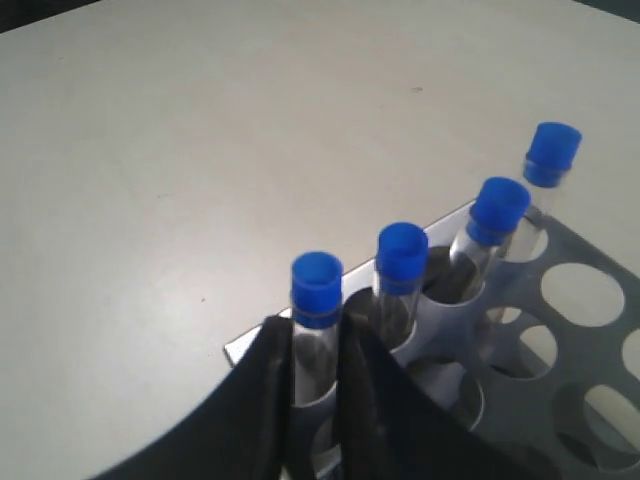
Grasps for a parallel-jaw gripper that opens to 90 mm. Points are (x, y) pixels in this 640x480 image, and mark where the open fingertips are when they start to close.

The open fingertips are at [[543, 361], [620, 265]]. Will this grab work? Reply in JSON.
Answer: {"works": false, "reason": "misses"}

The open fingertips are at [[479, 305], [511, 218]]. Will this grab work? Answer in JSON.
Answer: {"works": true}

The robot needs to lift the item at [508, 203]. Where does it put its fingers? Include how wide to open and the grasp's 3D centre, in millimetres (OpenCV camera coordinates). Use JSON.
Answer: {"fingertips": [[421, 229], [547, 284]], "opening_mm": 38, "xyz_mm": [47, 10, 142]}

